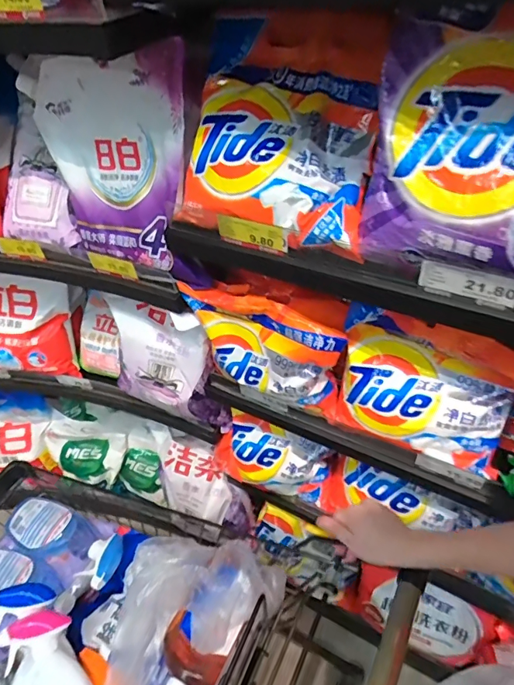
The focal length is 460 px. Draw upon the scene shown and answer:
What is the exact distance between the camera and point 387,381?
2.069 feet

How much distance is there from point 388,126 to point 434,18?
0.083 metres

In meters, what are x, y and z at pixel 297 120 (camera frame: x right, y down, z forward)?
(0.046, -0.252, 0.518)

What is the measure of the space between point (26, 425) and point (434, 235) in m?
1.328

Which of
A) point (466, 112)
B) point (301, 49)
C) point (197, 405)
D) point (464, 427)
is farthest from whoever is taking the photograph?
point (197, 405)

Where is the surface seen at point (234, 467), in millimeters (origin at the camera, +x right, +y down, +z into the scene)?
(-48, 265, 967)

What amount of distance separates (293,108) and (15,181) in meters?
0.520

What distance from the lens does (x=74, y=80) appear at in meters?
0.603

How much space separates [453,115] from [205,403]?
0.639m

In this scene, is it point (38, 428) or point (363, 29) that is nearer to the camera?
point (363, 29)

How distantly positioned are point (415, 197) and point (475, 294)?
118mm

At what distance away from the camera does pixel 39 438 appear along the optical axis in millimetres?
1377

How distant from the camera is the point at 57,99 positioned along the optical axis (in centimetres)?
63.3

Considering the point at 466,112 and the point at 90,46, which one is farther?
the point at 90,46

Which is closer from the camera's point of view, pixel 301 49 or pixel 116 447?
pixel 301 49

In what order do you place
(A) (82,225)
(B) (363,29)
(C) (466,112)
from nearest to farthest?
(C) (466,112) → (B) (363,29) → (A) (82,225)

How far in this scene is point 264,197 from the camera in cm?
51.4

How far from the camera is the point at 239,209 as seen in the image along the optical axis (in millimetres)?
535

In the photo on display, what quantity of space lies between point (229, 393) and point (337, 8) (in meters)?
0.574

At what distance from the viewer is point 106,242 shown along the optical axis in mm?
706

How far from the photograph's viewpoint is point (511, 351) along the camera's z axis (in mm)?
493

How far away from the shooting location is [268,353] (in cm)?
67.1

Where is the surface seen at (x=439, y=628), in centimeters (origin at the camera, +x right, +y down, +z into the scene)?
(38.8, 60.6, 97.5)
